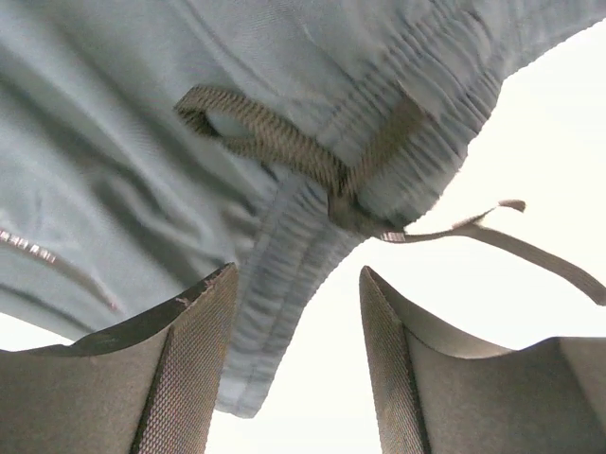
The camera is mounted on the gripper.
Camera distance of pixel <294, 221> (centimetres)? 15.2
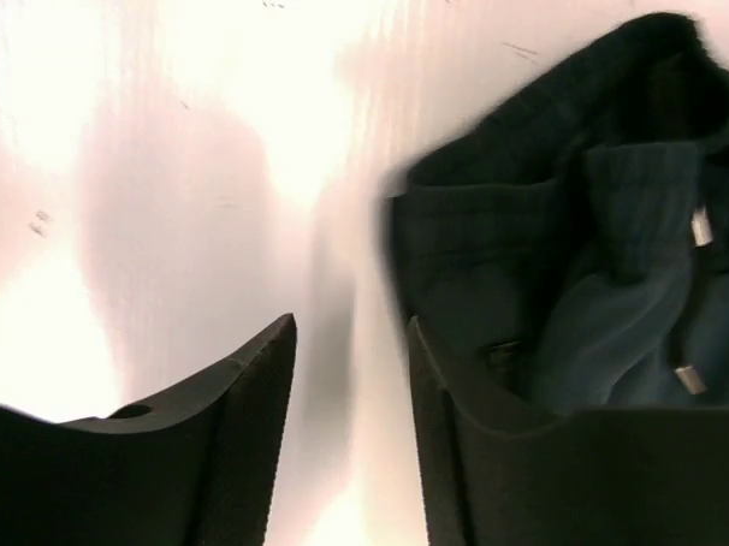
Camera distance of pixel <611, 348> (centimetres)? 19.2
